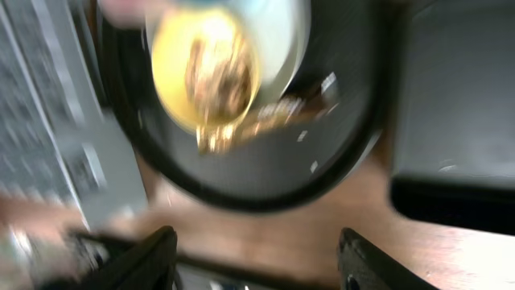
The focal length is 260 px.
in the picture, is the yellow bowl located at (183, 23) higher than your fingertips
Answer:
yes
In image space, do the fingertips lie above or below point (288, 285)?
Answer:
above
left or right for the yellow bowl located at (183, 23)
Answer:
left
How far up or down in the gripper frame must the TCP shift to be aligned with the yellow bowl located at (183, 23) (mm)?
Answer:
up 73 mm
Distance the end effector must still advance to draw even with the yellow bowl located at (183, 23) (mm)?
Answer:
210 mm
